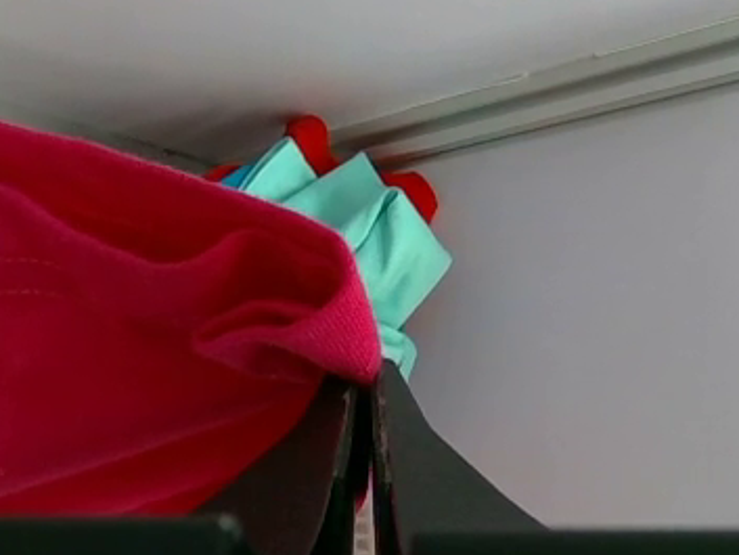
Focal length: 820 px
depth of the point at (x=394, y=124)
0.530 m.
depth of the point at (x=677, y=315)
0.462 m.
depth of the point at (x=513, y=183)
0.515 m.
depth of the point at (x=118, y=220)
0.171 m.
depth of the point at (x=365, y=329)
0.138 m.
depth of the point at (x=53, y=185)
0.171 m.
